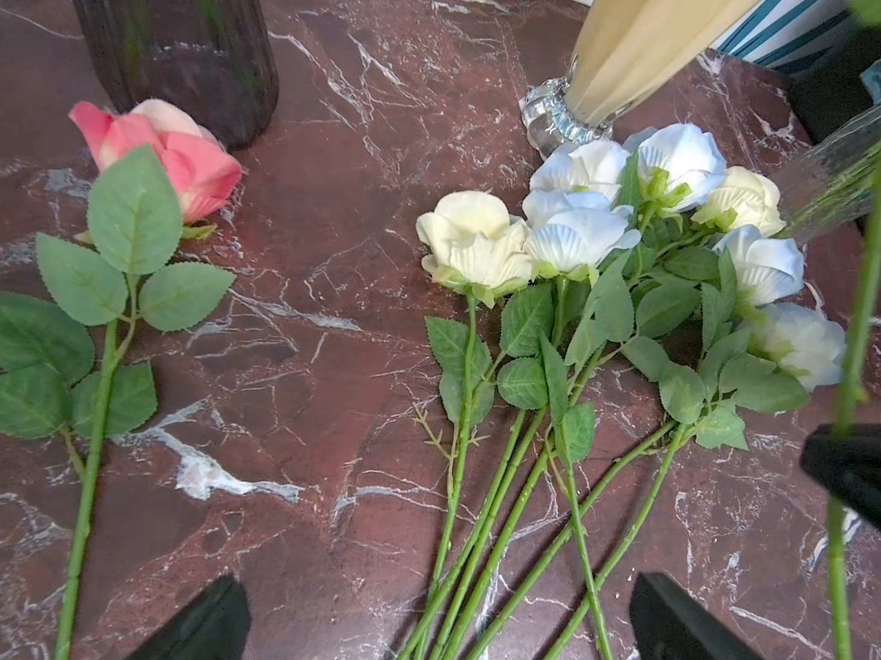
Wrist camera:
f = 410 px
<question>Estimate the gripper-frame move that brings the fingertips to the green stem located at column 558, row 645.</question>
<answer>Right: 7.6 centimeters; down: 18.0 centimeters; forward: 9.2 centimeters</answer>
